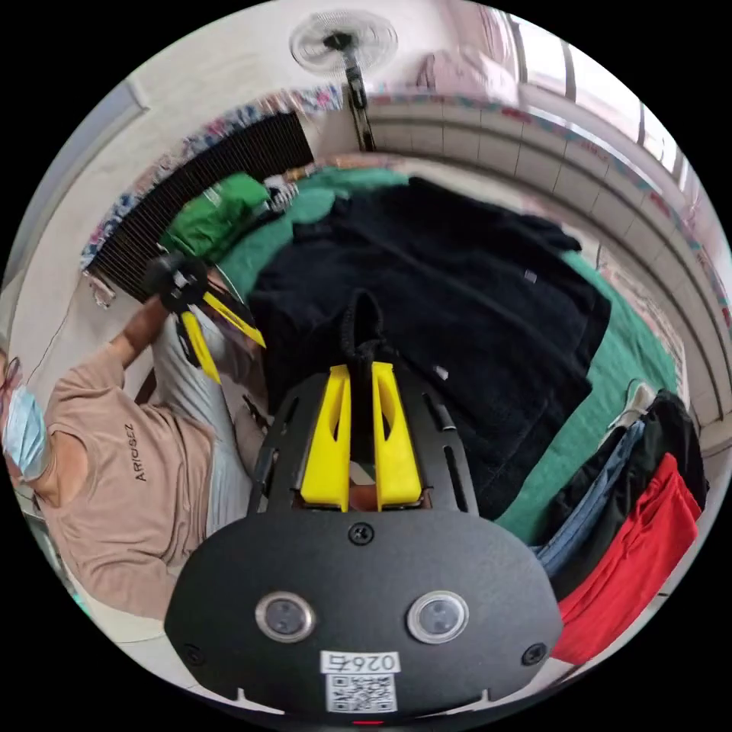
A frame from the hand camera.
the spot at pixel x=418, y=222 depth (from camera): 54.9 centimetres
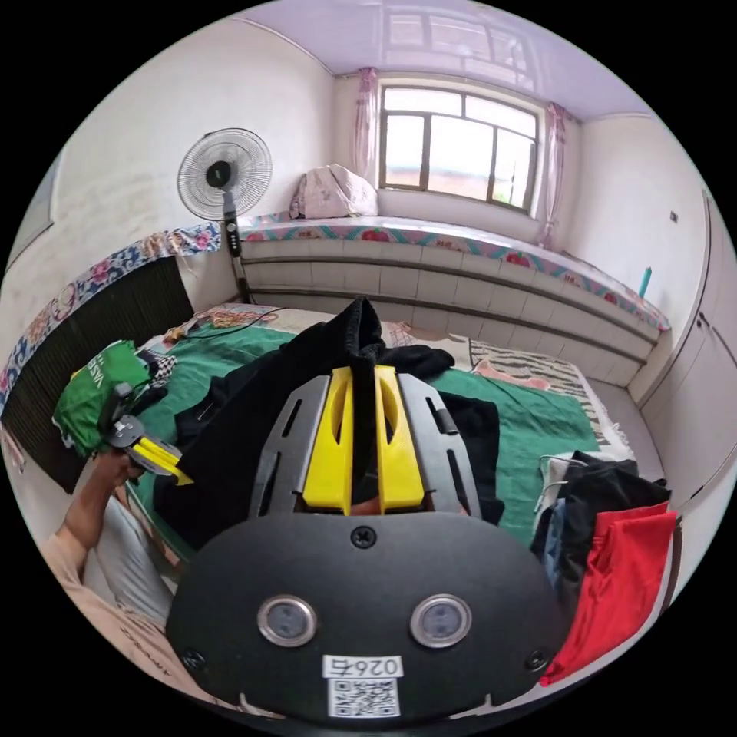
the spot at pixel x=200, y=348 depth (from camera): 90.0 centimetres
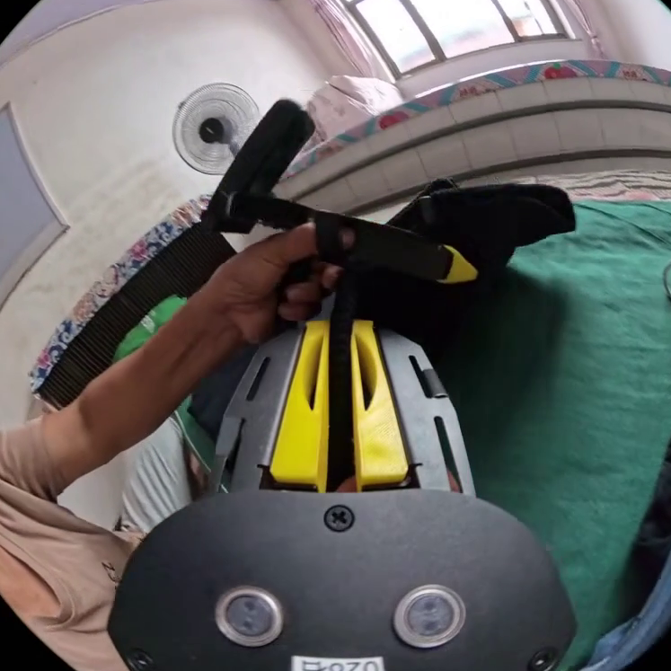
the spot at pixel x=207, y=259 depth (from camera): 151.8 centimetres
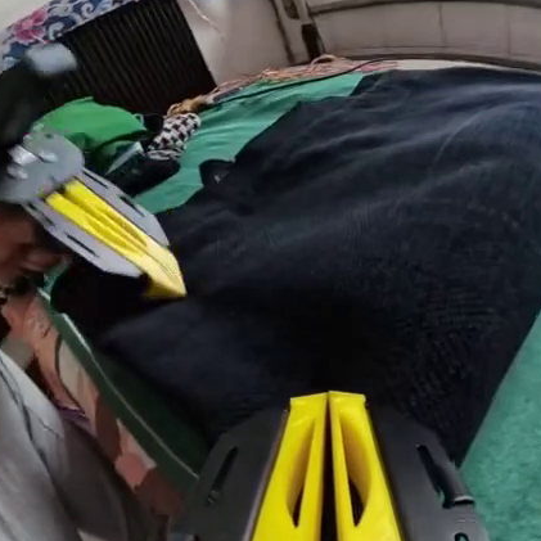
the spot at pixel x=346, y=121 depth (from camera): 51.3 centimetres
